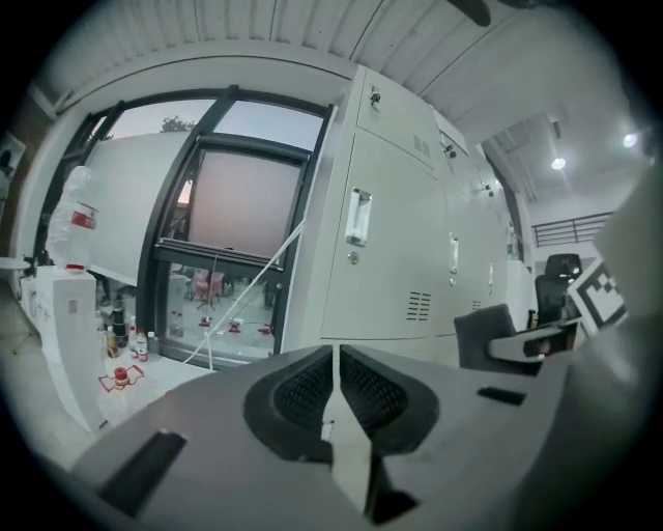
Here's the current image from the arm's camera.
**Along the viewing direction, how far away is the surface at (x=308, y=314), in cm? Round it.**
23

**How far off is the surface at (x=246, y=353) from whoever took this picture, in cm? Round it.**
94

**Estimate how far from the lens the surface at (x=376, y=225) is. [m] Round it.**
0.28

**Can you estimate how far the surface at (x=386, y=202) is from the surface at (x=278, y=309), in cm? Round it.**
83

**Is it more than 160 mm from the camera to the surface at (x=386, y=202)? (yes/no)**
Yes.

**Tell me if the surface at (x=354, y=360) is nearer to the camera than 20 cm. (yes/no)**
Yes.

